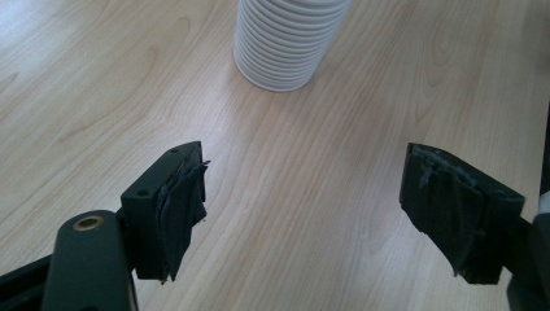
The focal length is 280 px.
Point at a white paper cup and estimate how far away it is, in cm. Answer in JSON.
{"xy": [287, 29], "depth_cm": 17.2}
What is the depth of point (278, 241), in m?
0.191
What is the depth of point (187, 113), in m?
0.212
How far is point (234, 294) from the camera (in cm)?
17.5
